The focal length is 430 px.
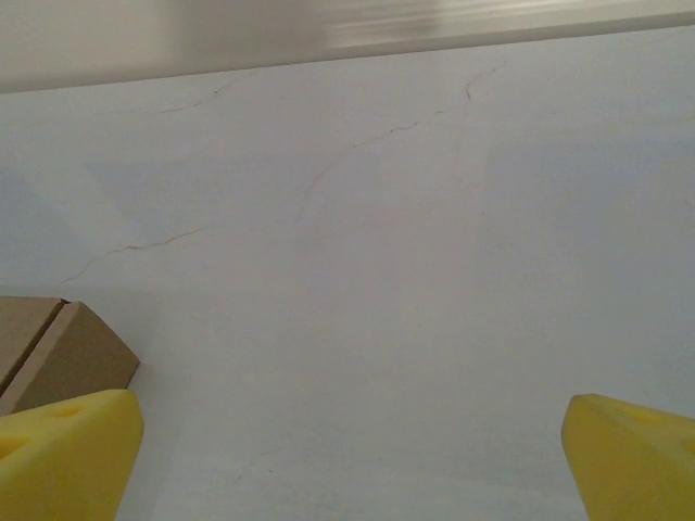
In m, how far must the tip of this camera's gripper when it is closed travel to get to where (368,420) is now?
0.083

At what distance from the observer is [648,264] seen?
0.195m

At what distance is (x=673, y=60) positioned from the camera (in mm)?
298

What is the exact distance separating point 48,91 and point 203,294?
389 millimetres

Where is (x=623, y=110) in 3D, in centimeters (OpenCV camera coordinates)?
(17.9, -9.6, 27.1)

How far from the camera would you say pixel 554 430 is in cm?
15.6

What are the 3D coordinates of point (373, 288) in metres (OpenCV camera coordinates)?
(0.014, 0.014, 0.213)

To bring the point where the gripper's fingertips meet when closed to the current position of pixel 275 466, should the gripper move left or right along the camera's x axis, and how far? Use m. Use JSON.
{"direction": "left", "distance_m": 0.029}

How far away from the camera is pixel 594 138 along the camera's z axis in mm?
258

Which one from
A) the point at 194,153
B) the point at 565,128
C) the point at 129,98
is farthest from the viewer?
the point at 129,98

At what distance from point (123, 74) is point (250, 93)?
0.197 meters

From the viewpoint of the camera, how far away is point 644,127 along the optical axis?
257mm

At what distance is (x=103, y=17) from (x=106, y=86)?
0.065 meters

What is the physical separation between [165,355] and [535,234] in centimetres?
19.5

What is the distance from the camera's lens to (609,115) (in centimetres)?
27.0

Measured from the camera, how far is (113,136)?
0.364 meters

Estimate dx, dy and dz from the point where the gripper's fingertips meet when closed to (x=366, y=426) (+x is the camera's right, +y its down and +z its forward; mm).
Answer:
(7, 32, 75)

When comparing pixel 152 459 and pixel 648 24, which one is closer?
pixel 152 459

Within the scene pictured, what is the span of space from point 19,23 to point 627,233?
58.5 cm

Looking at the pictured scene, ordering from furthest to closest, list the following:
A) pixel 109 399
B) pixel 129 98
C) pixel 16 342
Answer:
pixel 129 98 > pixel 16 342 > pixel 109 399

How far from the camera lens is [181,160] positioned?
0.321 metres

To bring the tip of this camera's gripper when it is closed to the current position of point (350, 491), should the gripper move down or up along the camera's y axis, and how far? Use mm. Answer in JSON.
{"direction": "down", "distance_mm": 50}

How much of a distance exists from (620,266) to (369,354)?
0.406ft

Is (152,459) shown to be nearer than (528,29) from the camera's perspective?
Yes

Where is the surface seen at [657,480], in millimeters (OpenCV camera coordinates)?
(49, 35, 67)

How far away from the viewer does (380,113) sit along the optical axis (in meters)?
0.316
